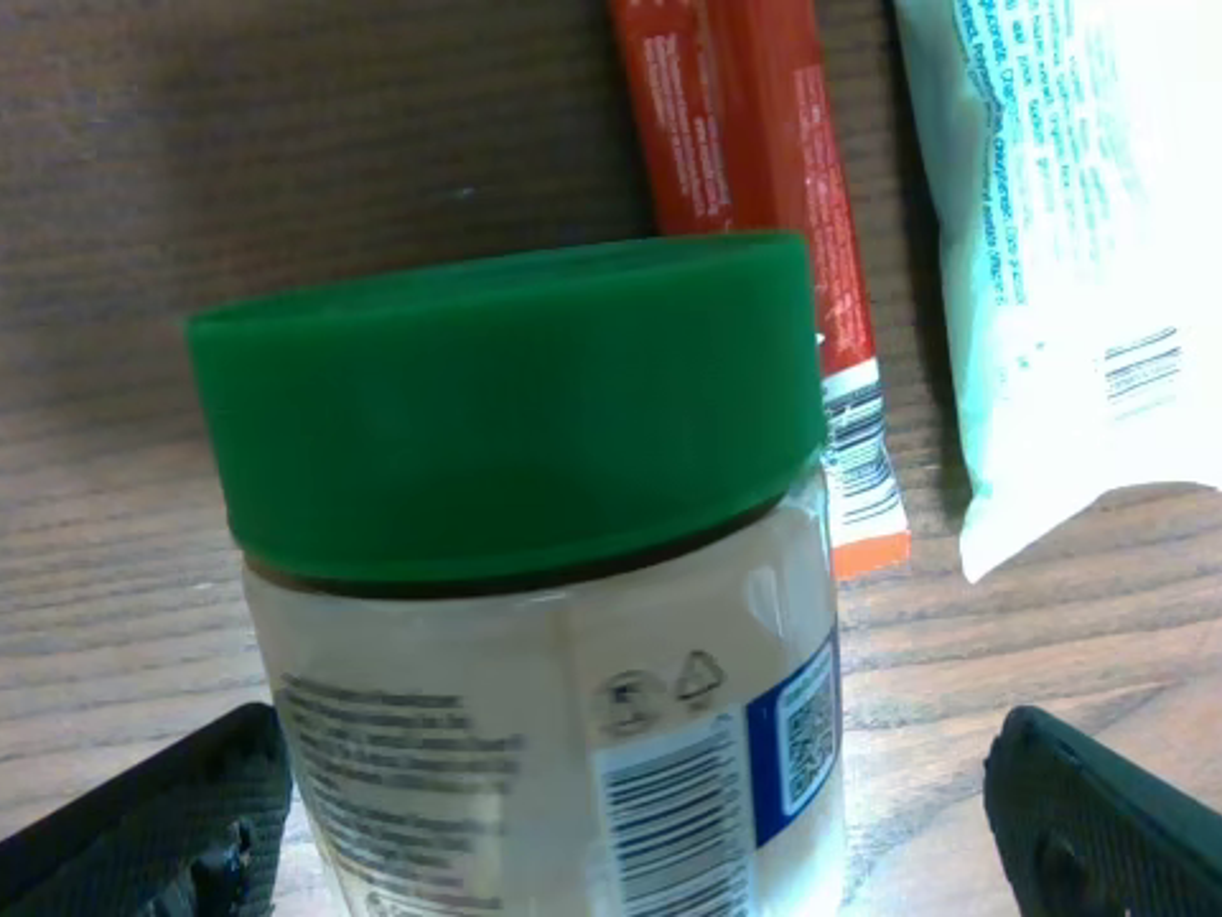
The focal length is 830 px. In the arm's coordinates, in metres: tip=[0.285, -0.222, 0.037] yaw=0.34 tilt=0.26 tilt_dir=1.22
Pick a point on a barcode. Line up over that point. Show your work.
Barcode: pixel (673, 778)
Where the gripper would land: (624, 753)
Error right in the image: about 0.001 m
Error up in the image: about 0.012 m (measured in the arm's xy plane; from this camera angle, the point appears below the landing spot)
Image right, in the arm's axes = (cos(yaw), sin(yaw)) = (cos(0.34), sin(0.34)) = (0.943, 0.333)
Image up, in the arm's axes = (-sin(yaw), cos(yaw)) = (-0.333, 0.943)
Move = error right * image right + error up * image up = 0.001 * (0.943, 0.333) + 0.012 * (-0.333, 0.943) = (-0.003, 0.012) m
Goal = tip + move = (0.285, -0.222) + (-0.003, 0.012) = (0.282, -0.210) m
Distance to move = sqrt((-0.003)^2 + 0.012^2) = 0.012 m
Lined up to begin with (within 0.02 m)? 0.012 < 0.02, so yes
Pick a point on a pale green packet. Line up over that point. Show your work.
Pale green packet: pixel (1190, 291)
Where the gripper would land: (624, 753)
Error right in the image: about 0.083 m
Error up in the image: about 0.051 m
Image right, in the arm's axes = (cos(yaw), sin(yaw)) = (cos(0.34), sin(0.34)) = (0.943, 0.333)
Image up, in the arm's axes = (-sin(yaw), cos(yaw)) = (-0.333, 0.943)
Move = error right * image right + error up * image up = 0.083 * (0.943, 0.333) + 0.051 * (-0.333, 0.943) = (0.061, 0.076) m
Goal = tip + move = (0.285, -0.222) + (0.061, 0.076) = (0.346, -0.146) m
Distance to move = sqrt(0.061^2 + 0.076^2) = 0.097 m
Lined up to begin with (within 0.02 m)? 0.097 >= 0.02, so no
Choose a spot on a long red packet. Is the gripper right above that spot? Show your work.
Long red packet: pixel (724, 59)
Where the gripper would land: (624, 753)
Error right in the image: about 0.016 m
Error up in the image: about 0.079 m
Image right, in the arm's axes = (cos(yaw), sin(yaw)) = (cos(0.34), sin(0.34)) = (0.943, 0.333)
Image up, in the arm's axes = (-sin(yaw), cos(yaw)) = (-0.333, 0.943)
Move = error right * image right + error up * image up = 0.016 * (0.943, 0.333) + 0.079 * (-0.333, 0.943) = (-0.011, 0.080) m
Goal = tip + move = (0.285, -0.222) + (-0.011, 0.080) = (0.274, -0.142) m
Distance to move = sqrt((-0.011)^2 + 0.080^2) = 0.081 m
Lined up (within 0.02 m)? 0.081 >= 0.02, so no
